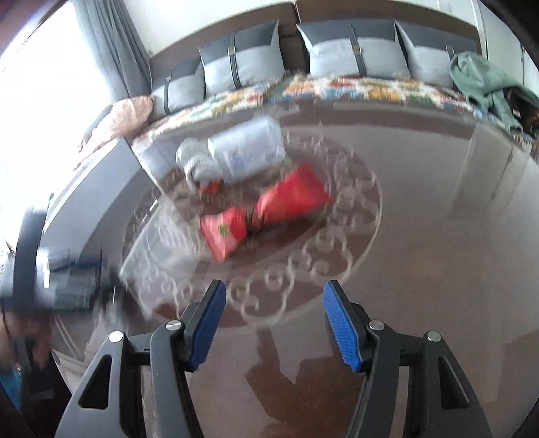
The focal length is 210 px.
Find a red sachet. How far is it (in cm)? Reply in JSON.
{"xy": [300, 193], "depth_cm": 17.6}
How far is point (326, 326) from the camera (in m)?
0.131
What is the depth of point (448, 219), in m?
0.150
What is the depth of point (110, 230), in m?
0.289
